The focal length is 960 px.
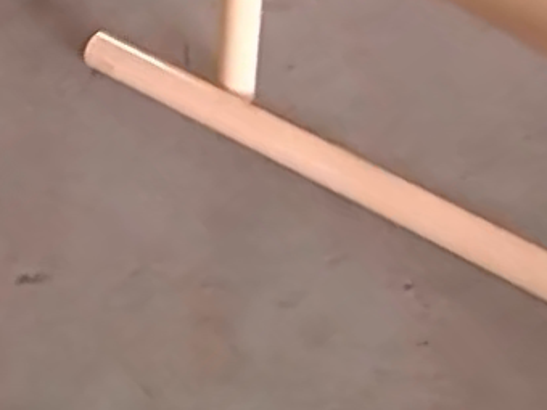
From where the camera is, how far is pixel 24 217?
1.986 ft

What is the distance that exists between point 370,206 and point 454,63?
0.17 meters

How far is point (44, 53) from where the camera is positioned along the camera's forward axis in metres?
0.70

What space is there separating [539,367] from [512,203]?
5.10 inches

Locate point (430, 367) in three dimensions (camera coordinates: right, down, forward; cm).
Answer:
(9.1, 9.4, 57.3)

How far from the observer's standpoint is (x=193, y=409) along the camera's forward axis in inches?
21.24

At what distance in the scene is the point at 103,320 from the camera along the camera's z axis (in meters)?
0.57

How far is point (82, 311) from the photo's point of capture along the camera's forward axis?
0.57 m

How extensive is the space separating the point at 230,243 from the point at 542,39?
0.31 meters

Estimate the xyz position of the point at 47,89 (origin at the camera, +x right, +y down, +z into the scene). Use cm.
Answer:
(-16.1, -8.3, 67.7)

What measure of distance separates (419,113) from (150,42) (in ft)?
0.68

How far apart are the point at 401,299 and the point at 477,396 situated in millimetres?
74

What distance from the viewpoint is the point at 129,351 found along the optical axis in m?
0.56

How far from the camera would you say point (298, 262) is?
604mm

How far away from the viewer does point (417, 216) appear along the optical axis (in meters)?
0.62

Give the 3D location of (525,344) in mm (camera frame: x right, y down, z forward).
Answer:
(149, 82, 583)

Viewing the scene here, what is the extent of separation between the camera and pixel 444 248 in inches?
24.40
